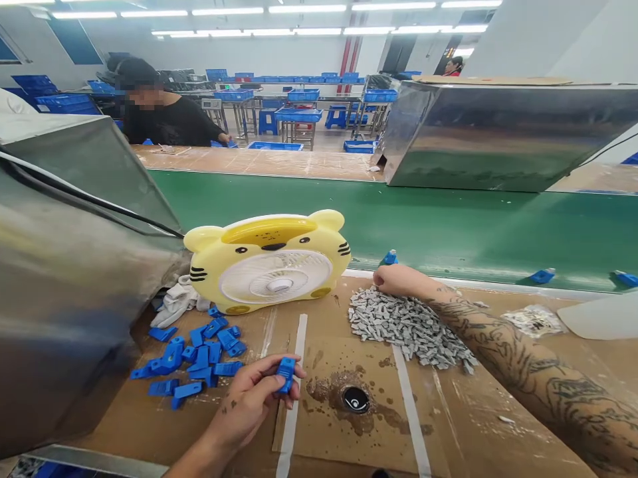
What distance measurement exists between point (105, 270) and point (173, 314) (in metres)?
0.190

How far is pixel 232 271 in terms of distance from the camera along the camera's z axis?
0.278m

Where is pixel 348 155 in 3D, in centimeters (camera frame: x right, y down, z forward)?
(15.2, -59.6, 116.5)

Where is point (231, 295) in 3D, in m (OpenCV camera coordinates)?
(-0.144, 0.122, 0.321)

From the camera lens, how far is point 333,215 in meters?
0.284

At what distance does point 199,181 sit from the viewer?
3.211 feet

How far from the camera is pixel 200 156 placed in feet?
3.452

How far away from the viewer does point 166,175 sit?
944 mm

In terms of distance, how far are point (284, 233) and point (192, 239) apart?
110 millimetres

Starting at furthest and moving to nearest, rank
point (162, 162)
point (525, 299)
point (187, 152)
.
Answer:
point (187, 152), point (162, 162), point (525, 299)

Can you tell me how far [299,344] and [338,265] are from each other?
0.209m

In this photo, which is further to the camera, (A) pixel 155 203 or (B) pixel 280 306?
(B) pixel 280 306

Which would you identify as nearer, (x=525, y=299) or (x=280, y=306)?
(x=280, y=306)

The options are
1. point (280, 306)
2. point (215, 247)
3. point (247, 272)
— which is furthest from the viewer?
point (280, 306)

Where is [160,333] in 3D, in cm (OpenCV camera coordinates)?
(-29.4, 23.2, 34.3)

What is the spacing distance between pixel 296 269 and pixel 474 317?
0.846ft

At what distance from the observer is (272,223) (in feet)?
0.788

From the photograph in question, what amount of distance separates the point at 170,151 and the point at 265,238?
4.168 feet

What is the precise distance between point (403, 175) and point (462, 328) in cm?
75.5

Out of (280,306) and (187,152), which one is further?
(187,152)

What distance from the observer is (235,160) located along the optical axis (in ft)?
3.334

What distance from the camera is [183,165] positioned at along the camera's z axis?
3.060 ft

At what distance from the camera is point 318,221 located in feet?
0.893
